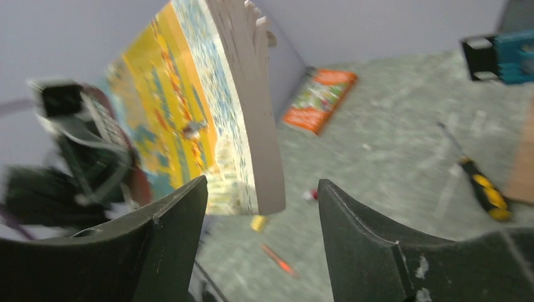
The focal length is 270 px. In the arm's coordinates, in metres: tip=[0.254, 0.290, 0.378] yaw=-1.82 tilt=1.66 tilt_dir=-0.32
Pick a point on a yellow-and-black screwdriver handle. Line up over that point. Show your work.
Yellow-and-black screwdriver handle: pixel (490, 197)
Spot straight below the gripper: (261, 184)
Gap right in the image ≈ 0.120 m
Gap up in the image ≈ 0.127 m (measured parallel to the ground, though from here the point appears below the landing spot)
Image right, in the arm's axes = (cos(yaw), sin(yaw)) = (cos(-1.82), sin(-1.82)) = (-0.247, -0.969)
Image up, in the arm's axes = (-sin(yaw), cos(yaw)) = (0.969, -0.247)
Move = gap right × image right + gap up × image up = 0.120 × (-0.247, -0.969) + 0.127 × (0.969, -0.247) = (0.093, -0.148) m
New position = tip + move = (0.254, 0.290) + (0.093, -0.148) = (0.347, 0.142) m
Distance to move = √(0.093² + (-0.148)²) = 0.175 m
Lined up to begin with (within 0.02 m)? 0.175 ≥ 0.02, so no
